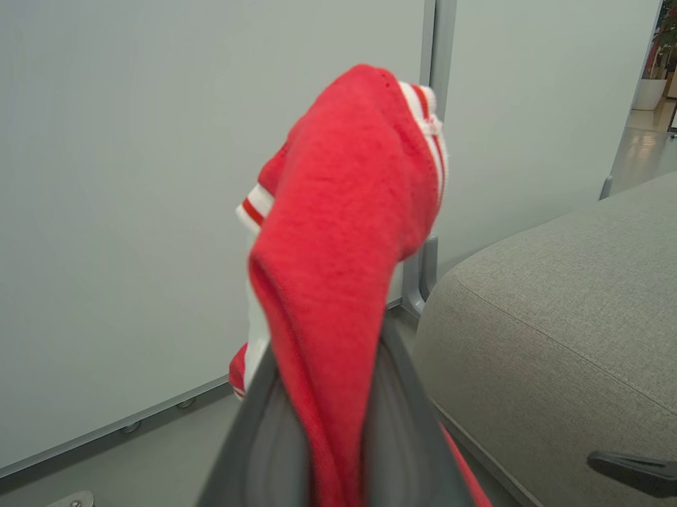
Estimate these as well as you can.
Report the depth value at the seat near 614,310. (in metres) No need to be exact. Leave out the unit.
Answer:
0.42
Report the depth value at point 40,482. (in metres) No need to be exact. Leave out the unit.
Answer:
0.56
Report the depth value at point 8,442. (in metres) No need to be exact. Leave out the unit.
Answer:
0.51
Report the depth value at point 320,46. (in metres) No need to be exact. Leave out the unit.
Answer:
0.53
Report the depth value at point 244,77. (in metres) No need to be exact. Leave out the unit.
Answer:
0.48
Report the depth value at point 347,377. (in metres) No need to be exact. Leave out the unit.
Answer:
0.07
